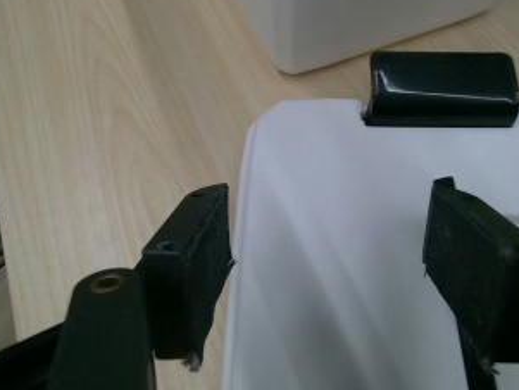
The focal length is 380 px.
Can I get the width of the glossy black clasp, in mm? Somewhere near 35 mm.
Looking at this picture, how long is the glossy black clasp, in mm? It's about 65 mm long.
distance from camera to the glossy black clasp, in mm? 167 mm.
